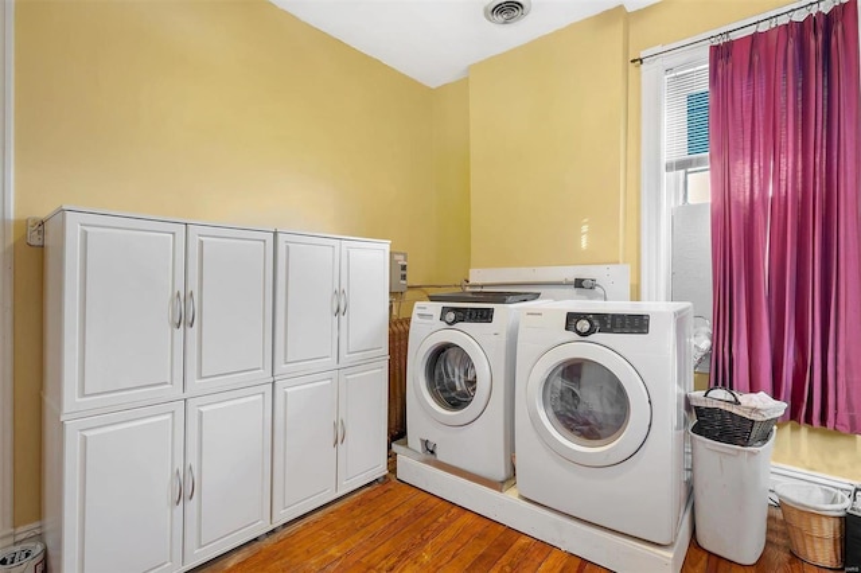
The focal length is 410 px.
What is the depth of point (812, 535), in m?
1.613
